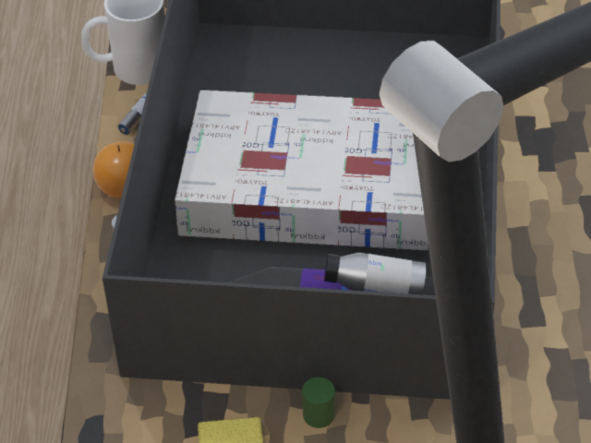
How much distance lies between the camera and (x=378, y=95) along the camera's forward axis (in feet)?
6.588

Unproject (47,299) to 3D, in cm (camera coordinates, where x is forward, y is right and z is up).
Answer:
(257.8, -41.1, -12.9)

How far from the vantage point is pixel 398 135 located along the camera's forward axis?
187.1 centimetres

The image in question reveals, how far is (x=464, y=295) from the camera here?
1.146 meters

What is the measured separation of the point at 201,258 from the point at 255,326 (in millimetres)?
223

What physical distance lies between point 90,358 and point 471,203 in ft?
2.547

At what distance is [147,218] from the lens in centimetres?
180.4

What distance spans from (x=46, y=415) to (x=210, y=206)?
75.7 centimetres

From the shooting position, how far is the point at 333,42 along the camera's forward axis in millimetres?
2079

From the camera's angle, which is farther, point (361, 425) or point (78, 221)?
point (78, 221)

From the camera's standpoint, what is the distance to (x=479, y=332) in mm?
1190

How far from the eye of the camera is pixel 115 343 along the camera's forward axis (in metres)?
1.674

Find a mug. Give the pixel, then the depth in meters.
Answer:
(129, 37), 1.977 meters

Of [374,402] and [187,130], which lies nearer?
[374,402]

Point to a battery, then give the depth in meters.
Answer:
(132, 117), 1.971 meters

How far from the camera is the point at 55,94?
291.1 centimetres

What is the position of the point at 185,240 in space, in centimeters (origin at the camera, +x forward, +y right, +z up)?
(184.8, -13.1, -2.3)

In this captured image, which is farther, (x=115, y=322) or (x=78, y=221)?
(x=78, y=221)

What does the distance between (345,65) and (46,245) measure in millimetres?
822
